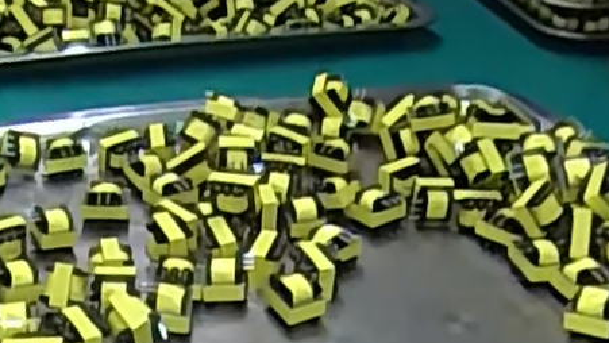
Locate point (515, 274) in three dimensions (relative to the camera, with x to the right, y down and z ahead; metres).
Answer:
(0.100, 0.049, 0.487)

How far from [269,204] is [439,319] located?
99 millimetres

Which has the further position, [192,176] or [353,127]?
[353,127]

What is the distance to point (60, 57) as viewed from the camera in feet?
2.18

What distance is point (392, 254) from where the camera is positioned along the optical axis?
50.4 centimetres

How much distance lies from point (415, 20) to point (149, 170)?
0.33m

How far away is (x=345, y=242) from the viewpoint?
47.1 centimetres

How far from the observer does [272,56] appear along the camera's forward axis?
735 millimetres

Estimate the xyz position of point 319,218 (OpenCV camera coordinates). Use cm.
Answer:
(0.7, 2.4, 49.7)

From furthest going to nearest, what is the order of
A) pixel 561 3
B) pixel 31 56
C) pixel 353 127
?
pixel 561 3 → pixel 31 56 → pixel 353 127

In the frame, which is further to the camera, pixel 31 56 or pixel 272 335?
pixel 31 56

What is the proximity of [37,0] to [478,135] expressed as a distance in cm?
35.7

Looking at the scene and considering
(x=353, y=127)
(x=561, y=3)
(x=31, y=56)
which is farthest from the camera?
(x=561, y=3)

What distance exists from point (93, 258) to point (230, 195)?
0.07 m

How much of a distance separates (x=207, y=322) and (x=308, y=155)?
0.15 meters

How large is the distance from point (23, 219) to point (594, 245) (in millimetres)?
269

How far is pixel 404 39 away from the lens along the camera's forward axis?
0.77 meters

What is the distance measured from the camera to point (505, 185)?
0.52m

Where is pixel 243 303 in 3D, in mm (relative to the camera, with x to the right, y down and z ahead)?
(-28, 60, 444)

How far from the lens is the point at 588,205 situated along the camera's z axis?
1.588ft

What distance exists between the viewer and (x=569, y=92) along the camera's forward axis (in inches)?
28.40

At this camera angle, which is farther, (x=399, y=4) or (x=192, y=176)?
(x=399, y=4)

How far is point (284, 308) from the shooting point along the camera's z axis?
1.394ft
